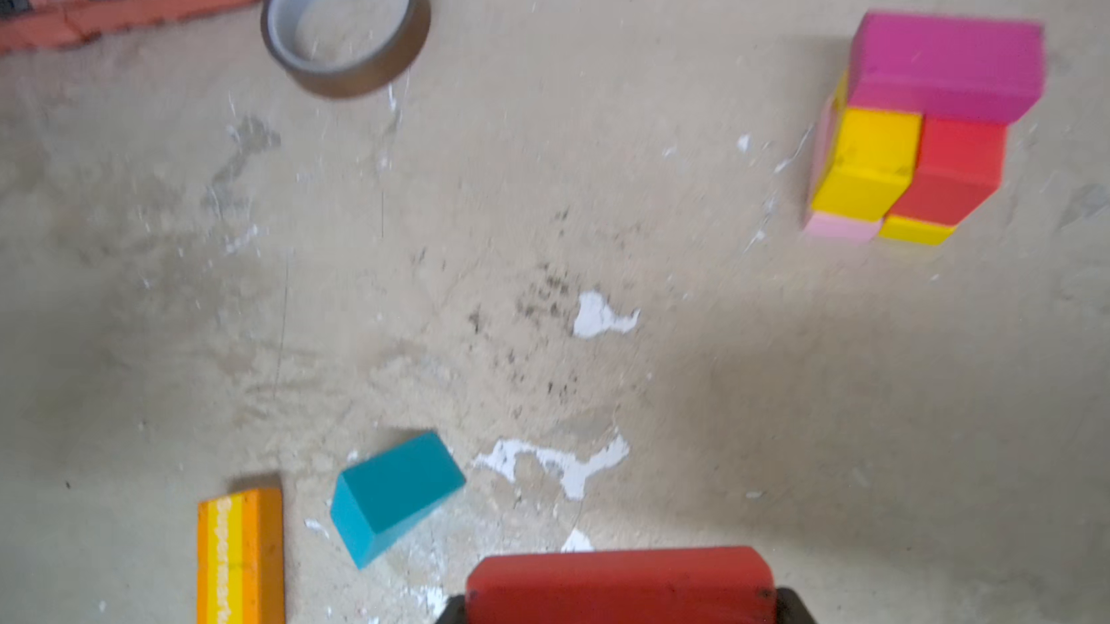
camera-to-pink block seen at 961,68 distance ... 15.6 centimetres
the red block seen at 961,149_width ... 3.0 centimetres
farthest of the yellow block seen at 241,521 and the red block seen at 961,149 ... the yellow block
